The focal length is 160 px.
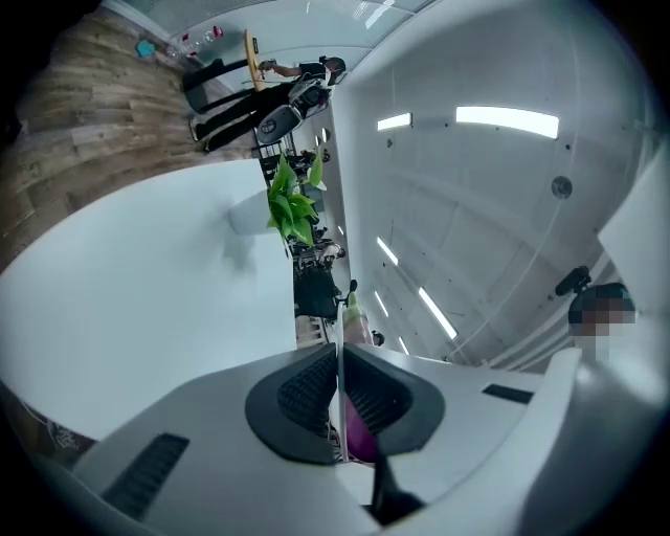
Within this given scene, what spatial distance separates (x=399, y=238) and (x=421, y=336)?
3.143m

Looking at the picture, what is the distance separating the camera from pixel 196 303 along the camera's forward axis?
17.2 cm

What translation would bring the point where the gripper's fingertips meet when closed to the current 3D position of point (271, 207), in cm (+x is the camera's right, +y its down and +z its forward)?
(-14.6, -17.9, 20.2)

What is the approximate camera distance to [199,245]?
20.2cm

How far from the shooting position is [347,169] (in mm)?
4211

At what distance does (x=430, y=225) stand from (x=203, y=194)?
13.556 feet

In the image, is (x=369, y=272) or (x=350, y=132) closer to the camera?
(x=350, y=132)

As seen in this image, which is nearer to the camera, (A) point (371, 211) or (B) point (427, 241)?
(B) point (427, 241)

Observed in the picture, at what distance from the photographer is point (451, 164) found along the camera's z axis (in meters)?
2.417

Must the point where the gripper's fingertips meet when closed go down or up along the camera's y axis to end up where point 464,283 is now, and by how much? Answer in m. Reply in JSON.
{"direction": "down", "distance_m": 0.300}

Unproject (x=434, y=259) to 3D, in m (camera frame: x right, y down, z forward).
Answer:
(2.418, -0.190, 3.540)

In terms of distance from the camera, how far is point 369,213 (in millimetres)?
5202

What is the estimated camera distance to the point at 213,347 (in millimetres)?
177

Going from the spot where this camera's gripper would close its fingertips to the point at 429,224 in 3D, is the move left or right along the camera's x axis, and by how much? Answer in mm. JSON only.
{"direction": "right", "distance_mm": 2228}

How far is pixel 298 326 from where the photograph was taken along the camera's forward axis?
2.974 m

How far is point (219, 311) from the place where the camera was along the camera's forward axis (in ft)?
0.713

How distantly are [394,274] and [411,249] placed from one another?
4.027ft

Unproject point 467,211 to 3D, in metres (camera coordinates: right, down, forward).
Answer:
(2.540, -1.068, 2.480)

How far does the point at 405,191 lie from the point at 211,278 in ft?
15.024

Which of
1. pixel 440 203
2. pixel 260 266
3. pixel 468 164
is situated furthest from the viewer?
pixel 440 203

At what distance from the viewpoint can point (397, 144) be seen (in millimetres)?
3419

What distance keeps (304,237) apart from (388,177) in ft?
15.896

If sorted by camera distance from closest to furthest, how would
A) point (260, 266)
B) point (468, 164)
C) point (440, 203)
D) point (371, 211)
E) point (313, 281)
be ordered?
1. point (260, 266)
2. point (313, 281)
3. point (468, 164)
4. point (440, 203)
5. point (371, 211)

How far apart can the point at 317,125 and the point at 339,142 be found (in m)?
0.875

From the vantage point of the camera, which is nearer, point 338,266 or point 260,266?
point 260,266

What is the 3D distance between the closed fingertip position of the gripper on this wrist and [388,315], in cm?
642.7

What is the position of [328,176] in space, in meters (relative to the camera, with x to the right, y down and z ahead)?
(-0.262, -2.807, 4.519)
